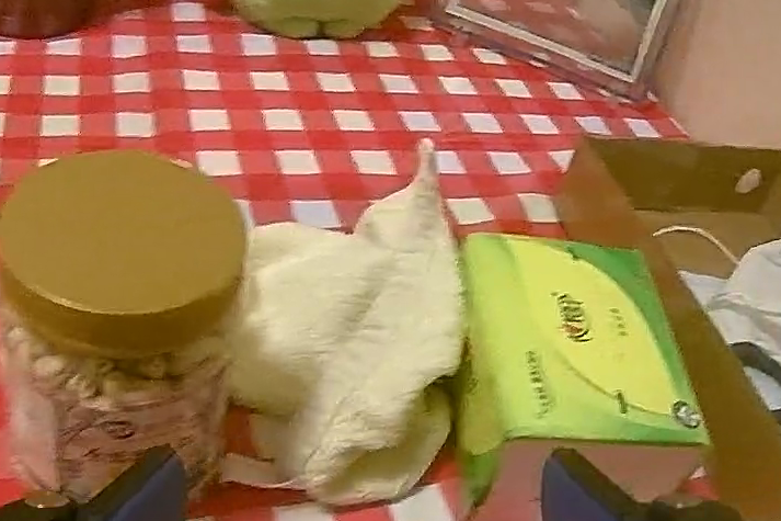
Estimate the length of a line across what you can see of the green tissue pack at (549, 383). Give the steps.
Physical size ≈ 11.0 cm
Edge pixels: (456, 383), (690, 383)
Size in the image = 690 - 456 = 234 px
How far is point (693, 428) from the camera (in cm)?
33.3
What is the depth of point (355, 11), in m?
0.684
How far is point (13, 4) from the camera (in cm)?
60.4
